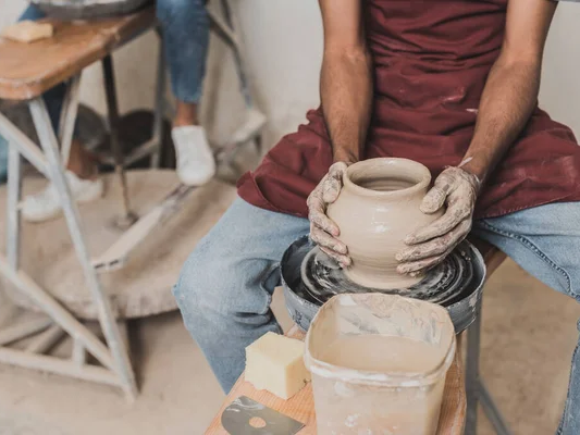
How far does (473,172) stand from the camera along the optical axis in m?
1.16

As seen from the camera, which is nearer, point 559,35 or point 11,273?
point 11,273

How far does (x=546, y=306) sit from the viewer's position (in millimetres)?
2175

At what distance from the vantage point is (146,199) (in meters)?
2.40

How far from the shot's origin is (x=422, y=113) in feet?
4.50

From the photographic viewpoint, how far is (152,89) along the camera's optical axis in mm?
2864

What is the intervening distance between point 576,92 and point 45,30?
160 centimetres

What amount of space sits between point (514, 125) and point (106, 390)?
4.31ft

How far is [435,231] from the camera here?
100 centimetres

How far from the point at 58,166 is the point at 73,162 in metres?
0.67

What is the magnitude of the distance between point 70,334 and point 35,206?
0.41m

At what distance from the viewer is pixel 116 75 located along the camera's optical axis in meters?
2.84

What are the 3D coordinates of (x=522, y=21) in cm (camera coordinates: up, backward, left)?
(38, -136, -46)

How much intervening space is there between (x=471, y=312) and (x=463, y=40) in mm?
662

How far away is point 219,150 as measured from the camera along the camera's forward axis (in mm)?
2388

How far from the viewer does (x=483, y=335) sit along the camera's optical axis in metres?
2.05

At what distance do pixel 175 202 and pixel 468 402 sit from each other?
0.98 meters

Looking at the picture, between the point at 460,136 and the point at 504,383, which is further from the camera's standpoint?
the point at 504,383

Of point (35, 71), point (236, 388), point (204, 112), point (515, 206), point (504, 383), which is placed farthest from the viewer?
point (204, 112)

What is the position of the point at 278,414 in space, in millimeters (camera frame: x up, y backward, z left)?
(-265, -937, 16)

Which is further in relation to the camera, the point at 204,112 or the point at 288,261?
the point at 204,112

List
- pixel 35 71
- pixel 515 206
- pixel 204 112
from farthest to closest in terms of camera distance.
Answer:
pixel 204 112, pixel 35 71, pixel 515 206

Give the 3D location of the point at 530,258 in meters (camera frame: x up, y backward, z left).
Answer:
(-0.07, -1.24, -0.43)
